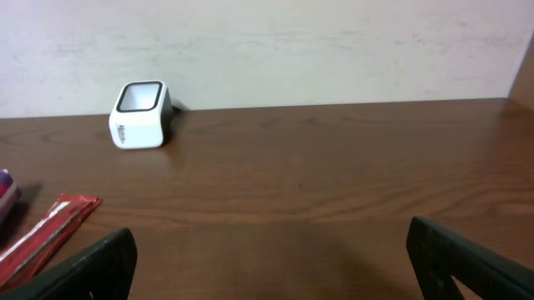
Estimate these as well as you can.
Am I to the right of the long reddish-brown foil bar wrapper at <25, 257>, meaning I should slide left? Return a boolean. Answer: true
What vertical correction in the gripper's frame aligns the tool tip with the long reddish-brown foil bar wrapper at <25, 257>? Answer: down by 13.7 cm
